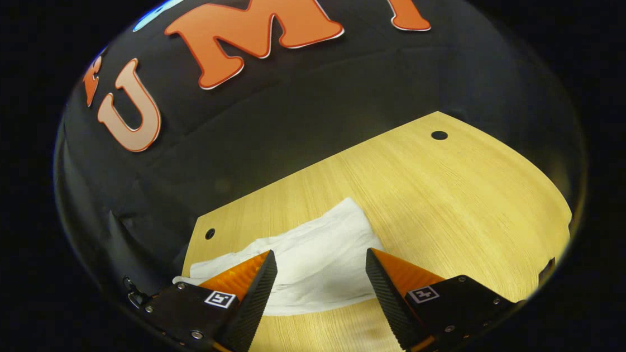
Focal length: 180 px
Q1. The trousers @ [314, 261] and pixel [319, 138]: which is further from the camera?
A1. Pixel [319, 138].

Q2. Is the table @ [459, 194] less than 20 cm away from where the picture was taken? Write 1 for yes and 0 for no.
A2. 0

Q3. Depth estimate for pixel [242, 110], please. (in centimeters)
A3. 39.8 cm.

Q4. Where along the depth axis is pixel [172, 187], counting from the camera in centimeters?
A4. 51.1 cm.

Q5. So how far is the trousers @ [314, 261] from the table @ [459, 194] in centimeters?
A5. 36.0 cm.

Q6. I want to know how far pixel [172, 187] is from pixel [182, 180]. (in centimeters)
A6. 7.1 cm.

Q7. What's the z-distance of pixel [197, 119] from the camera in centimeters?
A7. 37.6 cm.

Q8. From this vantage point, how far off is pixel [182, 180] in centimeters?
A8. 50.2 cm.

